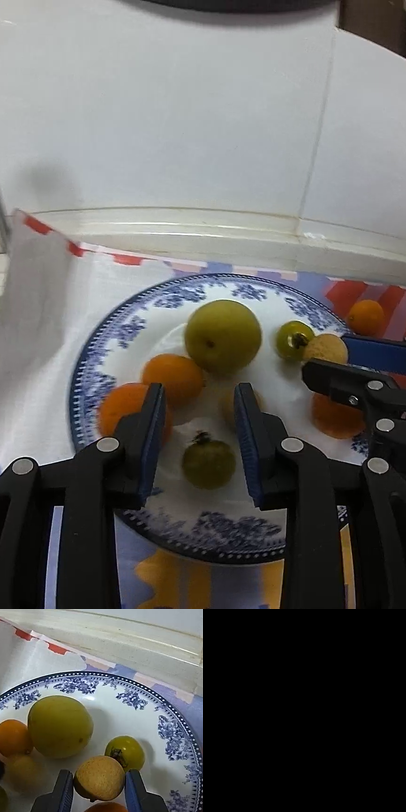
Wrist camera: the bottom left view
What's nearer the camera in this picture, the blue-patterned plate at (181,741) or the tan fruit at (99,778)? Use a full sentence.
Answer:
Of the two, the blue-patterned plate at (181,741) and the tan fruit at (99,778), the one nearest the camera is the tan fruit.
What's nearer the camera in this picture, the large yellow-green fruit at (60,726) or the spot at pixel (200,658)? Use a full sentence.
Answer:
Of the two, the large yellow-green fruit at (60,726) and the spot at pixel (200,658), the one nearest the camera is the large yellow-green fruit at (60,726).
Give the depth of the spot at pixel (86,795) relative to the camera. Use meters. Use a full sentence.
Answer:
The spot at pixel (86,795) is at a depth of 0.113 meters.
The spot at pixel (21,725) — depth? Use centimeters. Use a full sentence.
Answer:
Relative to the camera, the spot at pixel (21,725) sits at a depth of 17.9 centimeters.
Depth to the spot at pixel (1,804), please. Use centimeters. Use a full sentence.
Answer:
The spot at pixel (1,804) is at a depth of 14.3 centimeters.
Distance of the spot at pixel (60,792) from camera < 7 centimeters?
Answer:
No
